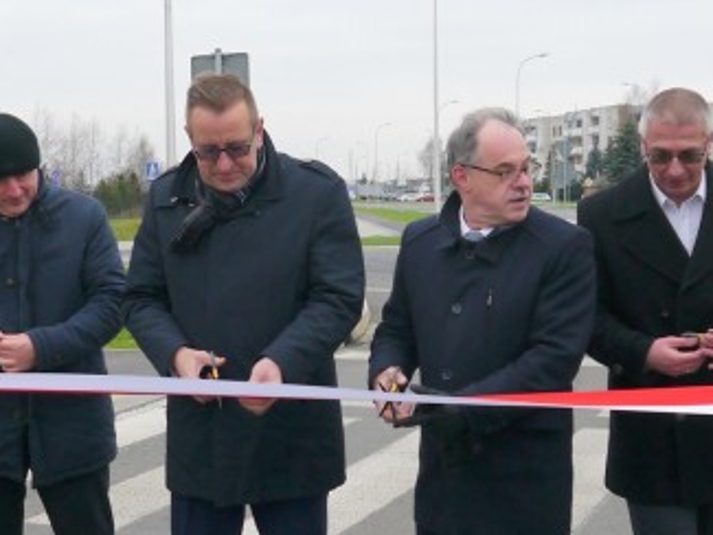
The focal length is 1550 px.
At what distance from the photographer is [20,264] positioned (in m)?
4.99

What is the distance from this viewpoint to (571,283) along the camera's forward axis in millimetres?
4318

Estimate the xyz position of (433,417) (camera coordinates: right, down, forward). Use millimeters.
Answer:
(208, 410, 4235)

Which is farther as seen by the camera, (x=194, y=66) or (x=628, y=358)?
(x=194, y=66)

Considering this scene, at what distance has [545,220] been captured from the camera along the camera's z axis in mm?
4422

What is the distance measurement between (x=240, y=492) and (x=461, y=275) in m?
0.91

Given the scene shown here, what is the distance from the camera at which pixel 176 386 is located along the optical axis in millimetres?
4433

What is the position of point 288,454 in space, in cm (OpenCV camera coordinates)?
(-20, 55, 457)

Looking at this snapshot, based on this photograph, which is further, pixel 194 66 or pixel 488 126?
pixel 194 66

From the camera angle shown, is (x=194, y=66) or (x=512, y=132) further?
(x=194, y=66)

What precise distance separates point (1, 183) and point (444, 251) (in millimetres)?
1462

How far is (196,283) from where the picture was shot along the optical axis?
4.68 meters

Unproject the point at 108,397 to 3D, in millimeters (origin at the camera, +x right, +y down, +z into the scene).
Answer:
(-833, 438, 5170)

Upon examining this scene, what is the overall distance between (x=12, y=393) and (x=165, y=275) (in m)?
0.67

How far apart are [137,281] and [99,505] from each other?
2.65 ft

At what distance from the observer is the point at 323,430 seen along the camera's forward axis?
15.2 feet

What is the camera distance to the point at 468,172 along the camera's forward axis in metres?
4.33

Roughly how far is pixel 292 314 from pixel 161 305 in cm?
45

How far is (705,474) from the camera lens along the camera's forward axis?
4.43 metres

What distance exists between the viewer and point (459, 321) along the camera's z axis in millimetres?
4390

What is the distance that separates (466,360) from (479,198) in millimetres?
455
